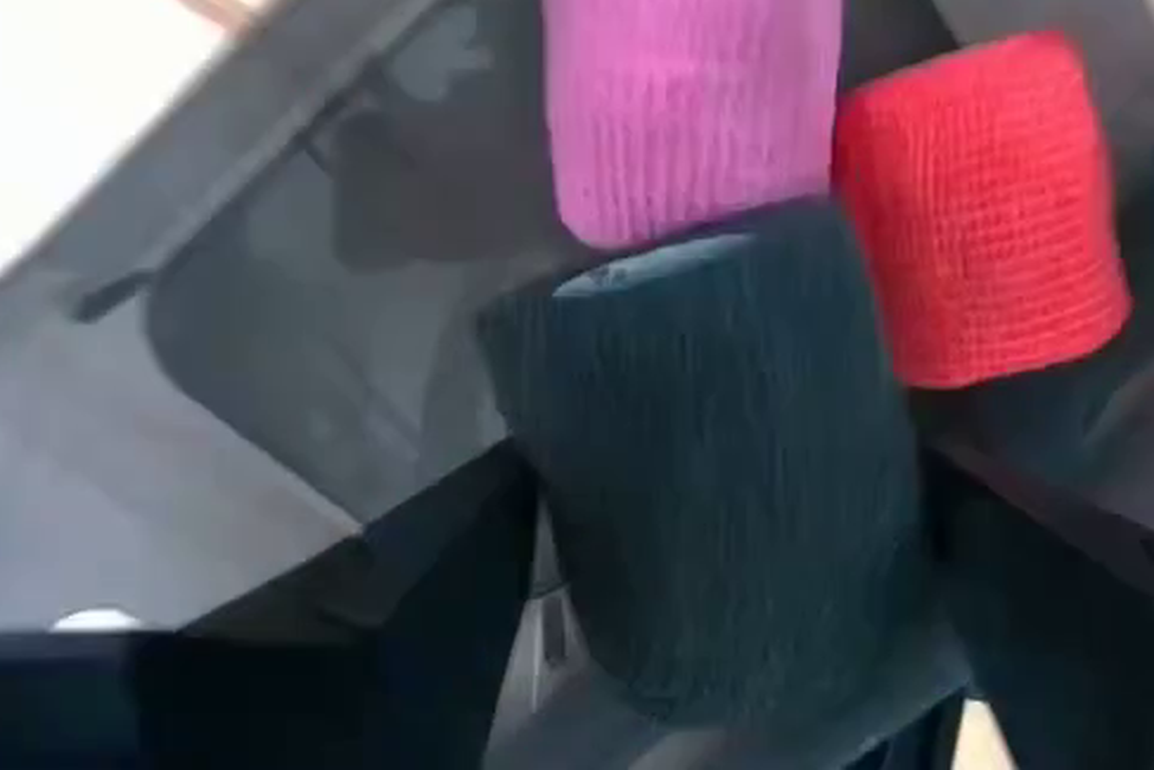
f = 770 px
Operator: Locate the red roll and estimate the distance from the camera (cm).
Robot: (986,200), 10.8 cm
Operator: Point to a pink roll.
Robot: (690,72)
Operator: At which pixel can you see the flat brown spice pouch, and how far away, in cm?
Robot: I can't find the flat brown spice pouch in this picture.
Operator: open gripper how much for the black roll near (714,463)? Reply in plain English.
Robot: That'd be about 4.5 cm.
